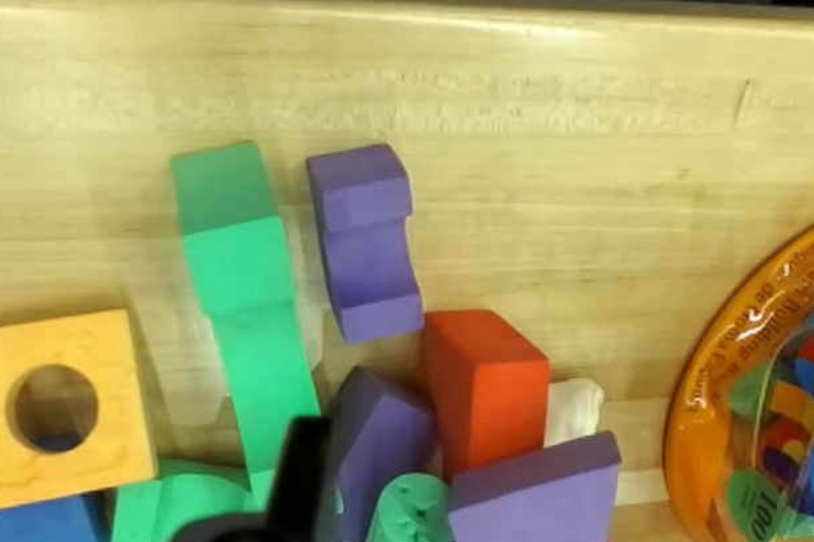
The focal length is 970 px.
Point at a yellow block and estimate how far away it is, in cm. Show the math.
Location: (17, 473)
Endpoints: (33, 324), (65, 495)
Size in the image = sqrt((65 - 33)^2 + (495 - 324)^2) = 174 px
True size ≈ 7.3 cm
Depth = focal length * true size / size in the image = 970 * 7.3 / 174 = 40.7 cm
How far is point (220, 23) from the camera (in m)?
0.382
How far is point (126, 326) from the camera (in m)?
0.415
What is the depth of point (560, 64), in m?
0.430
